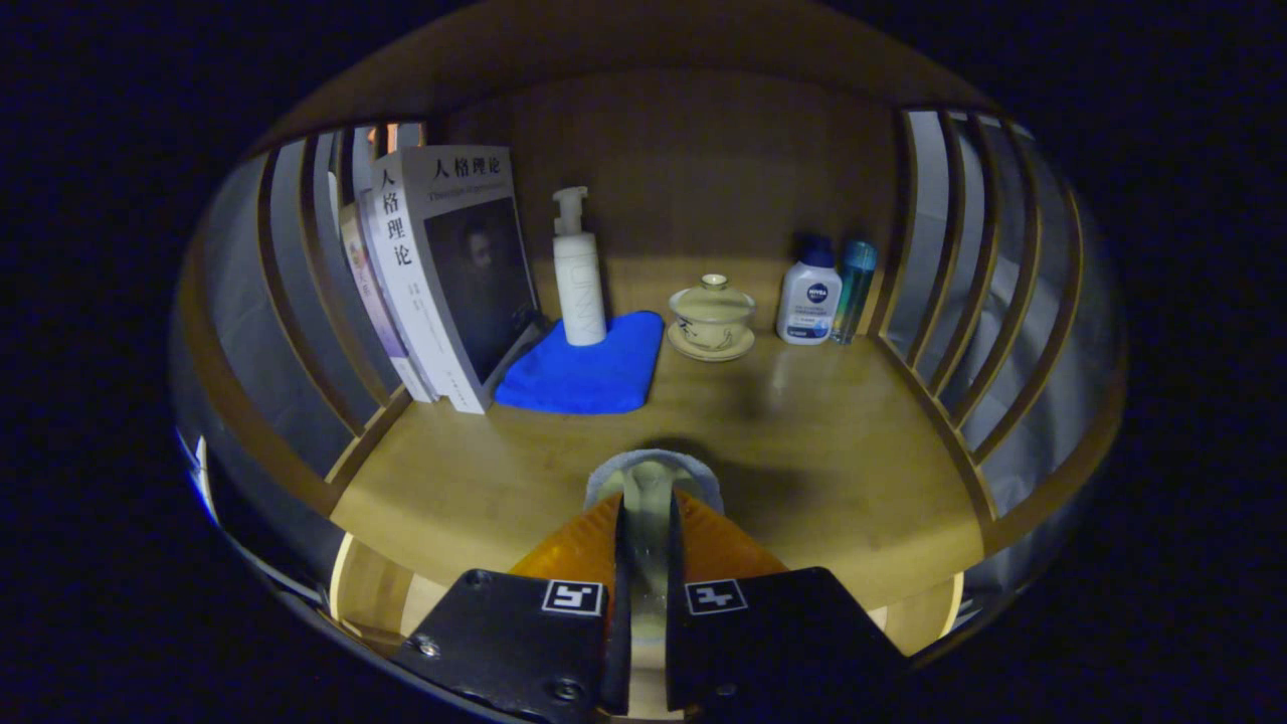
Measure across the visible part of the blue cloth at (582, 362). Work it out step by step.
Physical size ≈ 12.8 cm
Edges: (516, 362), (655, 362)
Apparent size = 655 - 516 = 139 px
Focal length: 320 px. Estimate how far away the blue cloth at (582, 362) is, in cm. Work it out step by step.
Depth = focal length · physical size / apparent size = 320 · 12.8 / 139 = 29.5 cm
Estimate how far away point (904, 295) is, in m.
0.266
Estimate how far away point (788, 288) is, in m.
0.304
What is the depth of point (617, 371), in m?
0.276
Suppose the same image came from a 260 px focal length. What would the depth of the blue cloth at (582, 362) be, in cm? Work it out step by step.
Depth = focal length · physical size / apparent size = 260 · 12.8 / 139 = 23.9 cm
